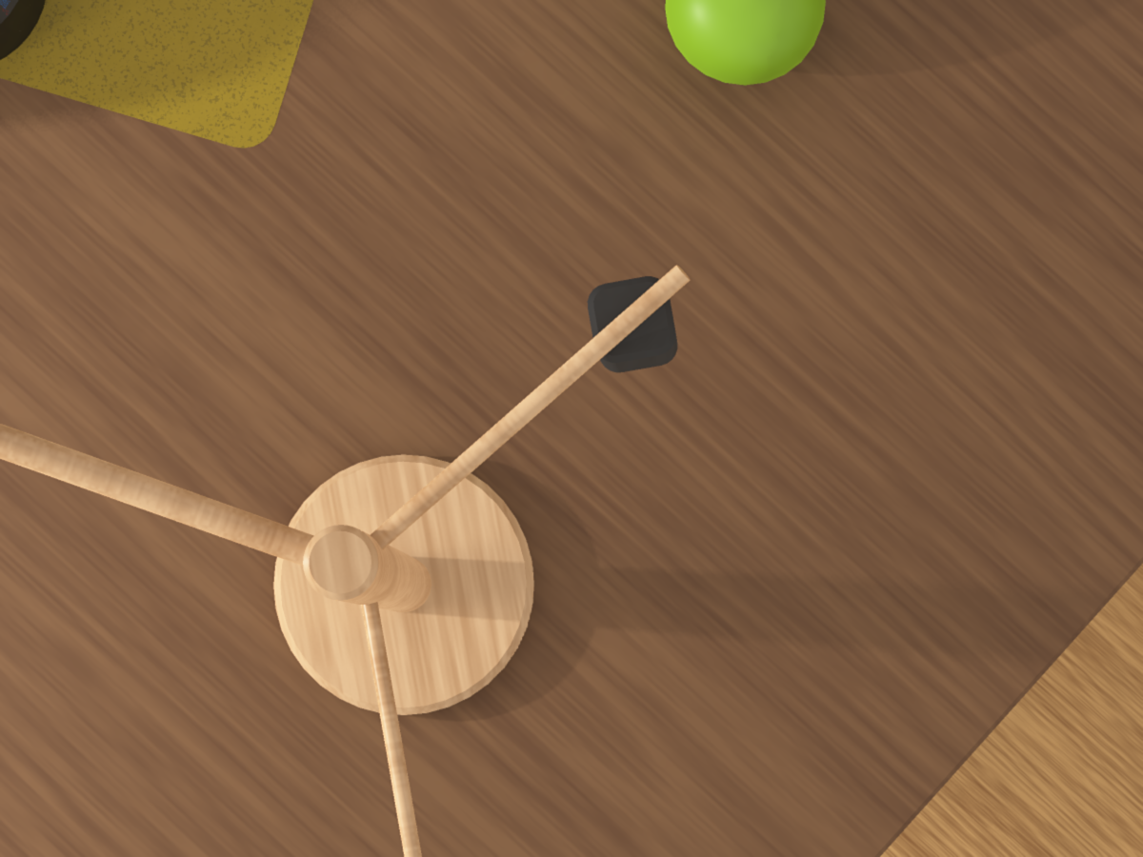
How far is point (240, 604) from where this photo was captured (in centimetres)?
113.5

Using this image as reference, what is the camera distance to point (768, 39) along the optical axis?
1.098 m

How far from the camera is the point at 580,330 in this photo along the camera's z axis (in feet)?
3.751

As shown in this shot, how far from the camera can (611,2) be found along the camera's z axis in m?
1.154

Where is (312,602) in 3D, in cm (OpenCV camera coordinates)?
(-10.5, 7.1, 112.1)

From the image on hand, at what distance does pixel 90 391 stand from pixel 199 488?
60mm

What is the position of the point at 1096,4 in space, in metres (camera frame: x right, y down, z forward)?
(0.220, -0.177, 1.153)

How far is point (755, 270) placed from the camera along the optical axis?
114.5 cm

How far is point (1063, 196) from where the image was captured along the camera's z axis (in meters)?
1.147

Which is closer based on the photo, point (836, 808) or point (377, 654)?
point (377, 654)

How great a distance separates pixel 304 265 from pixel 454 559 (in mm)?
139

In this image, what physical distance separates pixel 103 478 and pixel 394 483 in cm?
23.3

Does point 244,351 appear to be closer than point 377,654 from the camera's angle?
No

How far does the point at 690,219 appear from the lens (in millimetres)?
1147

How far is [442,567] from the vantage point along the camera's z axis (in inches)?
44.16

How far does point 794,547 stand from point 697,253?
12.8 cm
